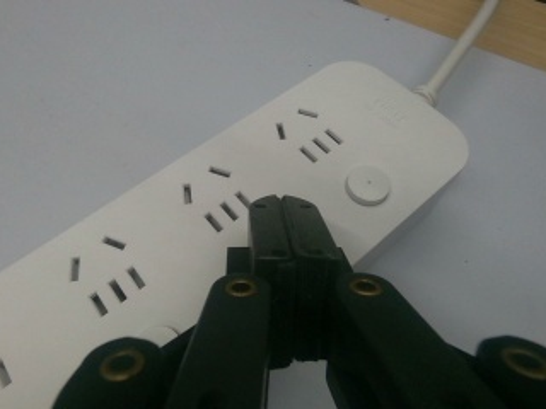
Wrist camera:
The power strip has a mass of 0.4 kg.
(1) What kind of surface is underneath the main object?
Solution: A plain, pale grey surface
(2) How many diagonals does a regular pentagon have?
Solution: A regular pentagon has five diagonals.
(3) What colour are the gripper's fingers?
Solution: Black
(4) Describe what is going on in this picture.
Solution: A black gripper with its jaws closed is held over a white power strip. The strip has several groups of socket slots and a round button near one end, where a white cable comes out. It lies on a pale, plain surface, with a bit of wood-coloured surface in the top right corner.
(5) Check: point (234, 191) nearer than 5 cm to camera?
Solution: No
(6) What's the distance from my viewpoint to point (75, 23)? No need to be exact. Reply in plain English.
Solution: Close to 21 cm.
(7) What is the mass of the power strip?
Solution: 0.4 kg
